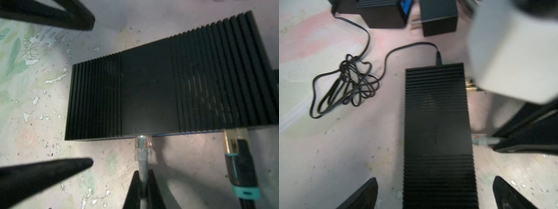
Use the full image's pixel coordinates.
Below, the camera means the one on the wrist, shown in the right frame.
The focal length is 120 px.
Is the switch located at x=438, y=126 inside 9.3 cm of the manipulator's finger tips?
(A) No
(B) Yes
B
